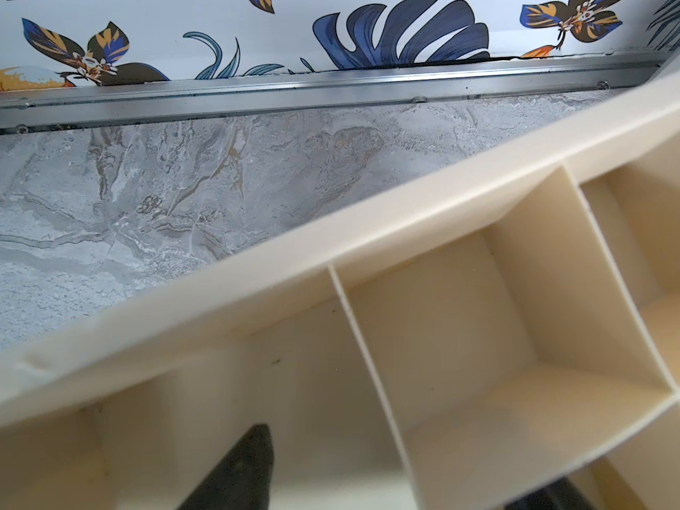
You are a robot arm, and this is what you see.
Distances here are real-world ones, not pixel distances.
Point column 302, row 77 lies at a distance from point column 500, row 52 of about 9.4 in.
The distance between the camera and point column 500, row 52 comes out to 15.6 in.
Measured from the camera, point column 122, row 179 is 15.0 in away.
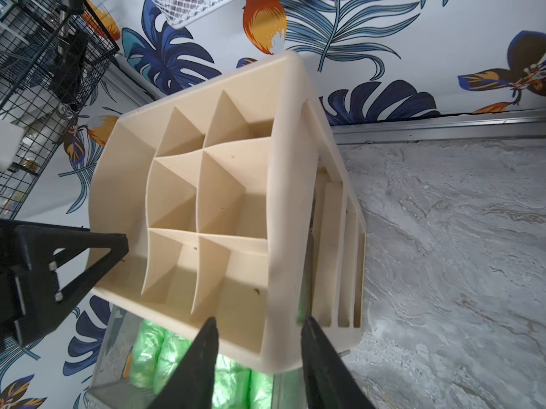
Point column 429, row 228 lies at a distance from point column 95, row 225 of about 15.6 in.
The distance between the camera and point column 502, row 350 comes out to 9.9 in.
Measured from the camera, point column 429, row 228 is 12.6 in away.
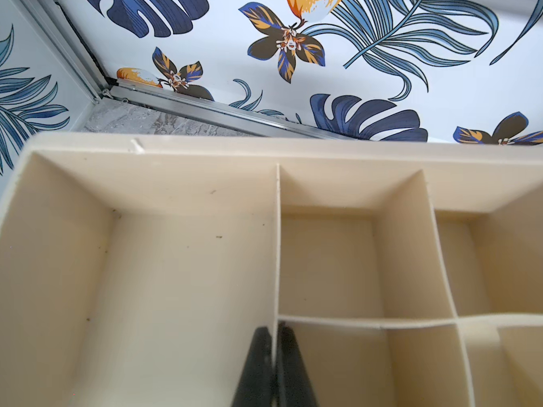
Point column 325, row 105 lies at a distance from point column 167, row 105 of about 10.6 in.
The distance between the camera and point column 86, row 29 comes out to 16.7 in.
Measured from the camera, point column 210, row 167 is 4.1 in away.
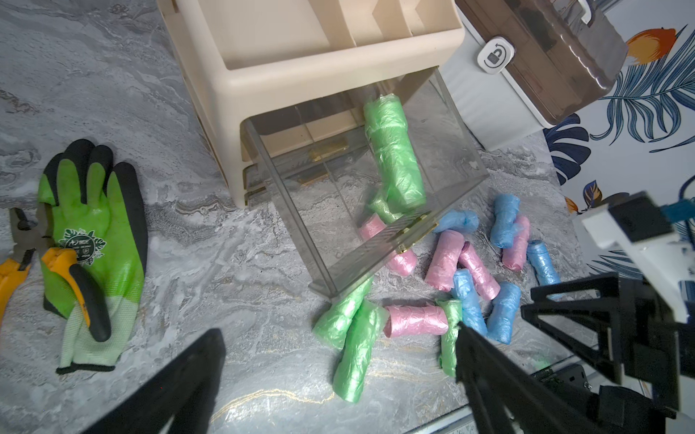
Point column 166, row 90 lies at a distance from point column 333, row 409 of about 19.2 in.
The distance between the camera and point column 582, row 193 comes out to 25.8 in.
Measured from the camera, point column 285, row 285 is 13.7 in away.
